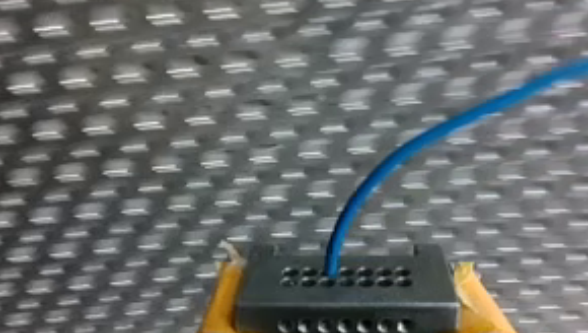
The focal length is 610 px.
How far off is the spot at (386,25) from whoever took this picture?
Roughly 21.7 cm from the viewpoint.
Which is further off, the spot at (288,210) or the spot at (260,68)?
The more distant is the spot at (288,210).
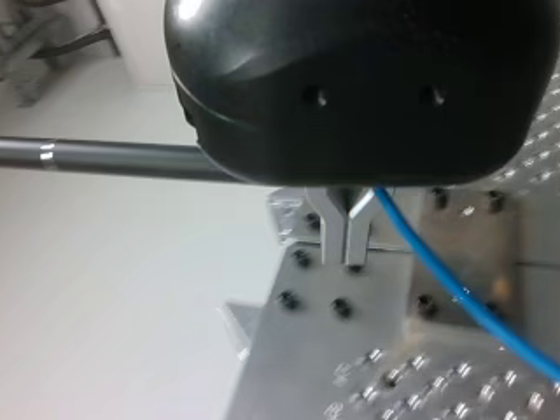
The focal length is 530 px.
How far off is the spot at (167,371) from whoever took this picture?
Roughly 107.2 cm from the viewpoint.
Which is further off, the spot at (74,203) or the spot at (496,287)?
The more distant is the spot at (74,203).
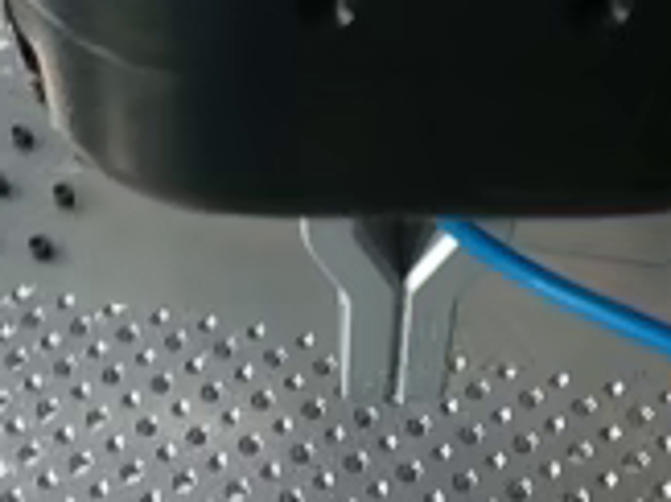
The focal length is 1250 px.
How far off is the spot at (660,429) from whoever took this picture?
Roughly 46.3 cm from the viewpoint.
